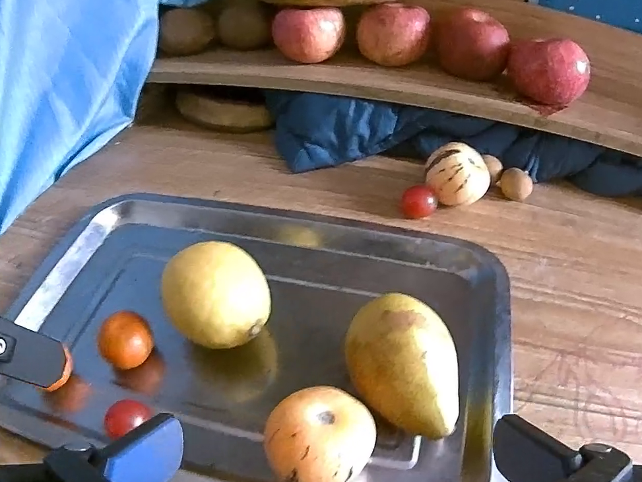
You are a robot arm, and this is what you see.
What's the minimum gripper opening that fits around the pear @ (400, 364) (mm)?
53
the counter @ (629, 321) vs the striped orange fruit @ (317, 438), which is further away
counter
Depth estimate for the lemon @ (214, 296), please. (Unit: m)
0.244
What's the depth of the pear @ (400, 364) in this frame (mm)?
219
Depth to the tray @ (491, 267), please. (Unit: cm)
30.5
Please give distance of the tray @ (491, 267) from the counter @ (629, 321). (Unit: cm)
10.5
